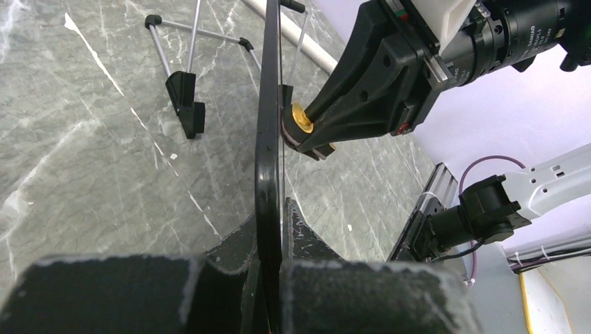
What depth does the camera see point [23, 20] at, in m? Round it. 0.26m.
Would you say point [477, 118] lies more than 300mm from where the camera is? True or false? True.
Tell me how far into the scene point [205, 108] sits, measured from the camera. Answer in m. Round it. 0.35m.
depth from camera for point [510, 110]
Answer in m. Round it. 0.65m.
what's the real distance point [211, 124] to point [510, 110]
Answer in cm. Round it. 65cm.
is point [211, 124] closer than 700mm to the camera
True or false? True.
